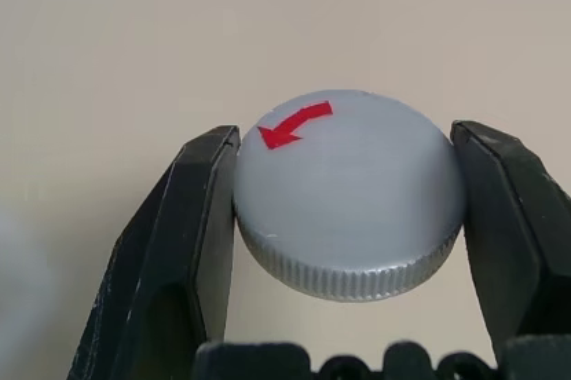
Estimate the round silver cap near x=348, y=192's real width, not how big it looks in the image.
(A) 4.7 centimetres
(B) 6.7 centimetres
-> A
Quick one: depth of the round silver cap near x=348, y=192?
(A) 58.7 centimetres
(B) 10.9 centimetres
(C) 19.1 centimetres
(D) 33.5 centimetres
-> B
